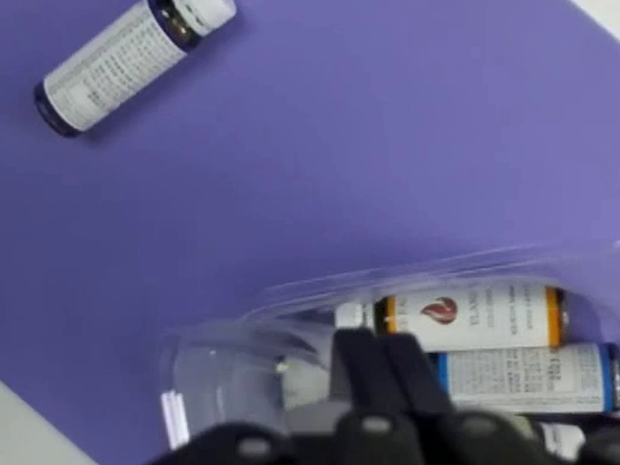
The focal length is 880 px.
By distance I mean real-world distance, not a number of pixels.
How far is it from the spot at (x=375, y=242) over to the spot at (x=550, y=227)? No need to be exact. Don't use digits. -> Six centimetres.
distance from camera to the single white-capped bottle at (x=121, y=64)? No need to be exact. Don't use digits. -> Thirty-one centimetres.
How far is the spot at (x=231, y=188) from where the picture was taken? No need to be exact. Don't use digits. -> Thirty-four centimetres.
